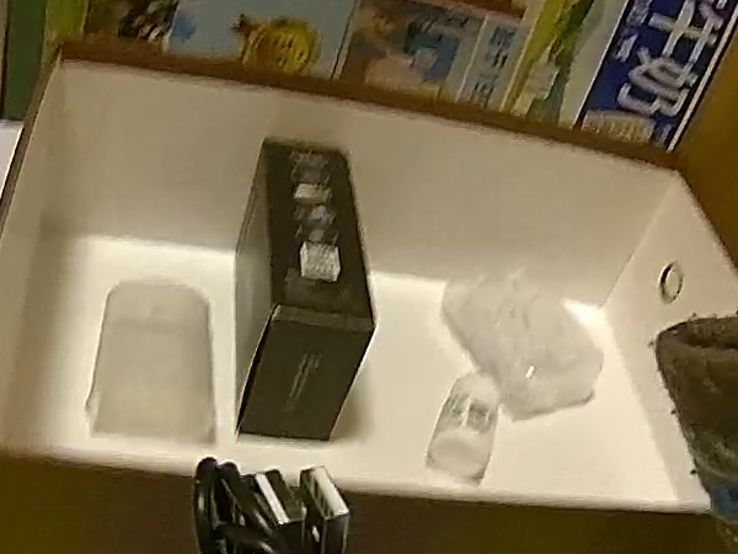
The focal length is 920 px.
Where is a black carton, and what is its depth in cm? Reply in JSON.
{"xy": [303, 272], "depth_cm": 37.8}
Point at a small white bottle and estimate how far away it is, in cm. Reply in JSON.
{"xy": [468, 422], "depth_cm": 41.7}
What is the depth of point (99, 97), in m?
0.427
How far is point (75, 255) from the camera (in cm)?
47.5
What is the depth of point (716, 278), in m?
0.431
